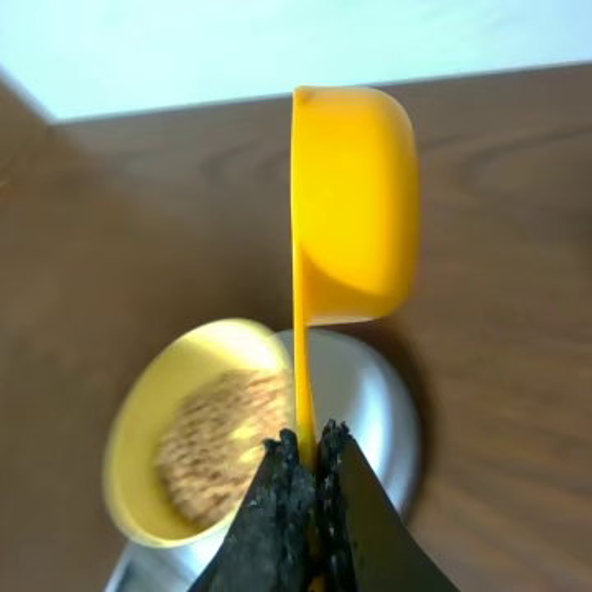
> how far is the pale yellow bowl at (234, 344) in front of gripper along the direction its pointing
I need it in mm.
193 mm
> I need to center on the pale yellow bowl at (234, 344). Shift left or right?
left
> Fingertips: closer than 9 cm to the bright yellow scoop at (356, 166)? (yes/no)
yes
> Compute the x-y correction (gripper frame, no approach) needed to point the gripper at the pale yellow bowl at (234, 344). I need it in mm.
37 mm left and 82 mm down
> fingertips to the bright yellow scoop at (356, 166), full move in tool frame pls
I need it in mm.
13 mm right, 48 mm up and 46 mm forward
